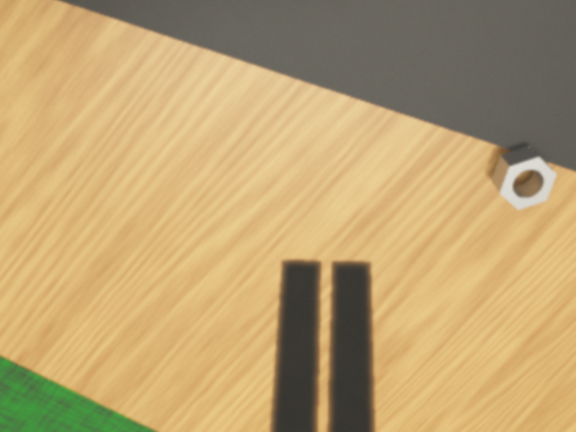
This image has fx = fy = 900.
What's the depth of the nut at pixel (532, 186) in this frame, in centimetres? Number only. 33.9
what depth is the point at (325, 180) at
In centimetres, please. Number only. 33.4
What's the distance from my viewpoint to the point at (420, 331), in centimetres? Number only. 37.5
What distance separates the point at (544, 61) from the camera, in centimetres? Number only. 31.9
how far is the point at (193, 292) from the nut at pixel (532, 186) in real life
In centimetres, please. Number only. 13.6
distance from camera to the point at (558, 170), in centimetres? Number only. 34.5
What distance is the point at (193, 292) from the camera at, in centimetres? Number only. 35.1
